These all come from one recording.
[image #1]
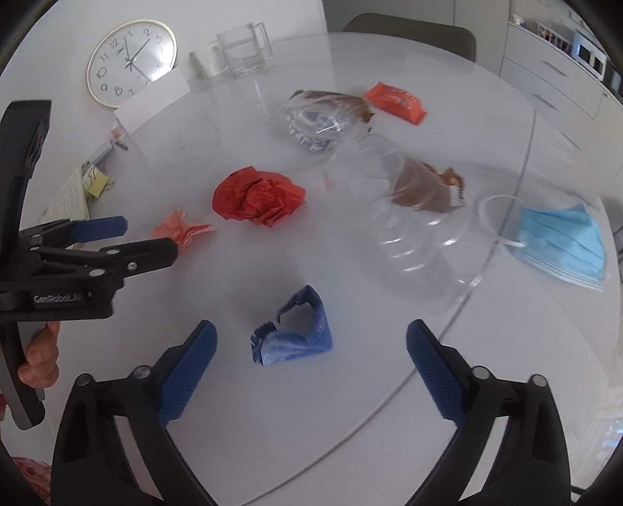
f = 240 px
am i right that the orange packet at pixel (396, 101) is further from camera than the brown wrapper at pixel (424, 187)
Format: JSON {"answer": true}
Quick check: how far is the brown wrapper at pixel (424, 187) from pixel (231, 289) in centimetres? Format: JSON {"answer_cm": 18.1}
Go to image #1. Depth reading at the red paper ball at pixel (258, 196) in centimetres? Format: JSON {"answer_cm": 17.7}
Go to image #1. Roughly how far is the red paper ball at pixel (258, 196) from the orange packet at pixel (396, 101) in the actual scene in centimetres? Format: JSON {"answer_cm": 21.6}
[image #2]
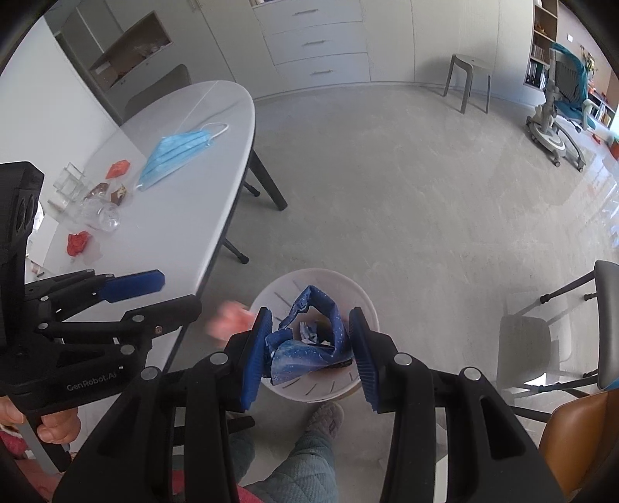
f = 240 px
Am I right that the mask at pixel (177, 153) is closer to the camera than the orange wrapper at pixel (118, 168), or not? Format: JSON {"answer": true}
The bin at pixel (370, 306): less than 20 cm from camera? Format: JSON {"answer": false}
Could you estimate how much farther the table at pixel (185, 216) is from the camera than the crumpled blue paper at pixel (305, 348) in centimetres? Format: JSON {"answer_cm": 19.6}
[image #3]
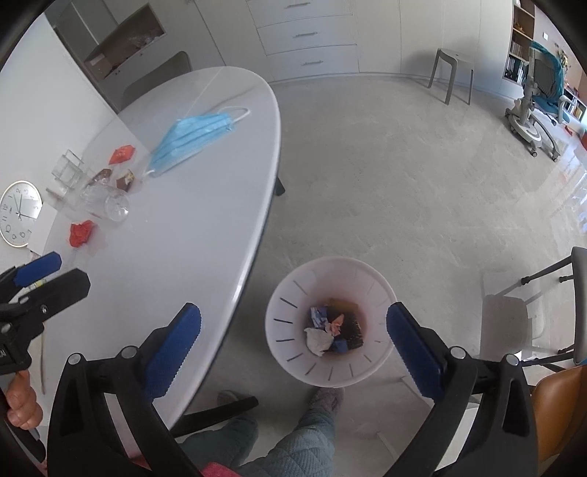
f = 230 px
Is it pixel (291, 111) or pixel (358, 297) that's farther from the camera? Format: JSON {"answer": "pixel (291, 111)"}
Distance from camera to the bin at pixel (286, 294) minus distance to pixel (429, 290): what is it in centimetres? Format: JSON {"answer_cm": -35.7}
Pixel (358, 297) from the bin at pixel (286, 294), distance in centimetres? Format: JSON {"answer_cm": 20.4}
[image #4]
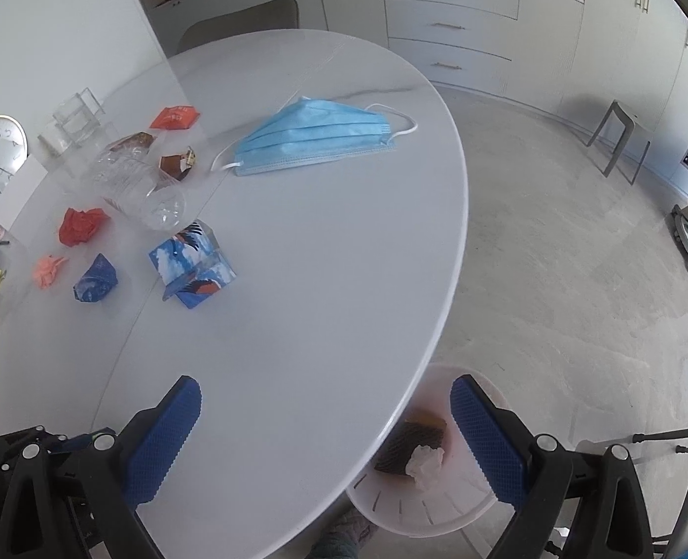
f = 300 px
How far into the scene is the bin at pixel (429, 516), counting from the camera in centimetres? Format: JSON {"answer_cm": 34.2}
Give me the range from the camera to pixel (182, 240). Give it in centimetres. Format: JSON {"answer_cm": 20.9}
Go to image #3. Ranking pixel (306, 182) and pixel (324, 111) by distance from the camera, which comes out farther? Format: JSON {"answer": "pixel (324, 111)"}
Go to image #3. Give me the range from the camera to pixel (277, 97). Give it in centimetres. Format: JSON {"answer_cm": 166.4}
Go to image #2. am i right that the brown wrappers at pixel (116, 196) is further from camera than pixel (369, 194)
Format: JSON {"answer": false}
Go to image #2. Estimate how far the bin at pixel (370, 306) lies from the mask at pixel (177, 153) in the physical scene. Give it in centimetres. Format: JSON {"answer_cm": 43.8}
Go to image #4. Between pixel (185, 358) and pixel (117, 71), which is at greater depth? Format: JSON {"answer": "pixel (117, 71)"}
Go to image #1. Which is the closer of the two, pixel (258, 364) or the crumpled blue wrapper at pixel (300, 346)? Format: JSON {"answer": "crumpled blue wrapper at pixel (300, 346)"}
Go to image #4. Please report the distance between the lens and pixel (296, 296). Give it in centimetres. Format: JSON {"answer_cm": 22.4}
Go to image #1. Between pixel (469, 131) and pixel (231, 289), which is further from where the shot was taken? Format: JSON {"answer": "pixel (469, 131)"}
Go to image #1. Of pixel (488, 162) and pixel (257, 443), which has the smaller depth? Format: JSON {"answer": "pixel (257, 443)"}
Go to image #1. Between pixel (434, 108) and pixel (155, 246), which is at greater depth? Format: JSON {"answer": "pixel (434, 108)"}
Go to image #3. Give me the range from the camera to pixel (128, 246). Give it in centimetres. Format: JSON {"answer_cm": 28.6}
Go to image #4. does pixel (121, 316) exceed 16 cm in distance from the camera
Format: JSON {"answer": true}
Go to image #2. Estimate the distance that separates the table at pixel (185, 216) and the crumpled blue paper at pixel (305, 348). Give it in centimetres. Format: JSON {"answer_cm": 27.4}
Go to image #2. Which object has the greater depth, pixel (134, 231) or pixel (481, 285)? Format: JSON {"answer": "pixel (481, 285)"}
